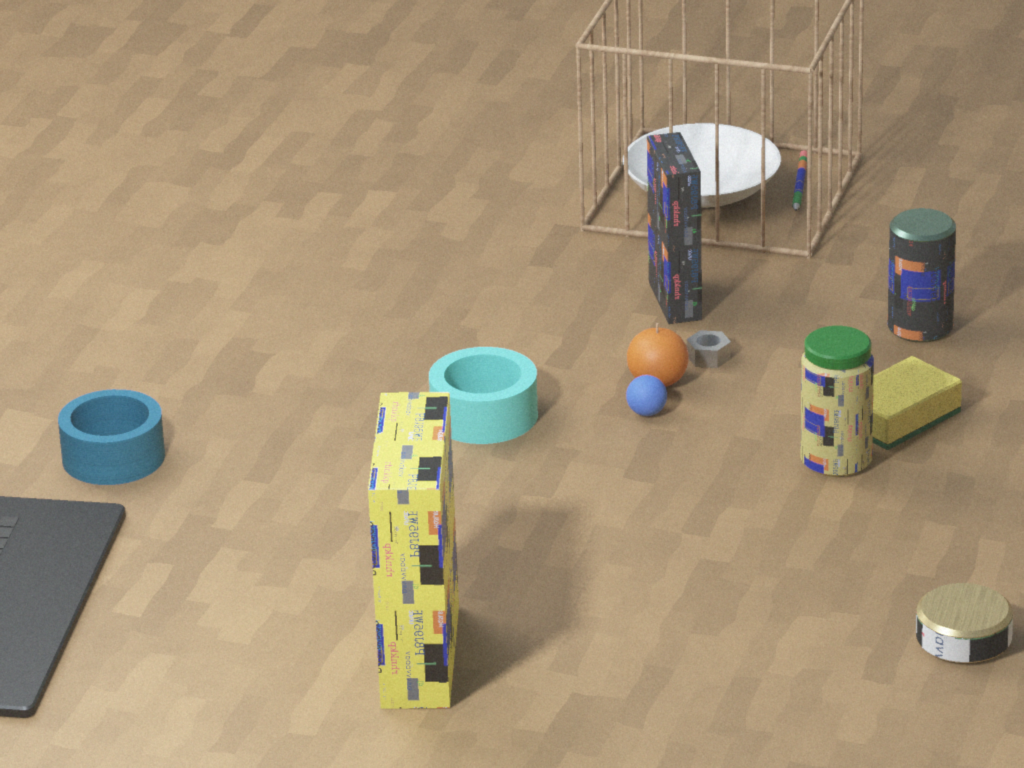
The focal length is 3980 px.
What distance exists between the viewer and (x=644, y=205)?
14.015 ft

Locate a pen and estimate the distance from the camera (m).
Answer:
(800, 180), 4.291 m

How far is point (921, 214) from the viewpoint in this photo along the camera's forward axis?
397.6 cm

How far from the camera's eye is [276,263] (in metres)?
4.184

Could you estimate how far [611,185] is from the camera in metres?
4.305

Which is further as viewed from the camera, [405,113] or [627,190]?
[405,113]

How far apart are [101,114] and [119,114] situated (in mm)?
21

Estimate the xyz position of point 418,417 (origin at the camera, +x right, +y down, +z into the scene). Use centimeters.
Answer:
(-8.1, 2.9, 346.0)

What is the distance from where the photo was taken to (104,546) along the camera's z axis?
3.694m

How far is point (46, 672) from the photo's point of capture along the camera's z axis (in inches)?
138.52

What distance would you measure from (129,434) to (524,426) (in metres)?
0.383

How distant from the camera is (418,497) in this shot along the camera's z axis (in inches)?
132.42

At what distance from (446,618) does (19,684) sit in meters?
0.388

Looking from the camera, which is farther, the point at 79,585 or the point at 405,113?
the point at 405,113

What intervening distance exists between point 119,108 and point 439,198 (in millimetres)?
438

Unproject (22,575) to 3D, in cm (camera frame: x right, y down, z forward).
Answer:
(-44.9, 17.6, 365.6)

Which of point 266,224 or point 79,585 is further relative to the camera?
point 266,224

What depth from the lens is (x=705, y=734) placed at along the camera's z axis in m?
3.428

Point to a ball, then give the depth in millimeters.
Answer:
[646,395], 3866 millimeters
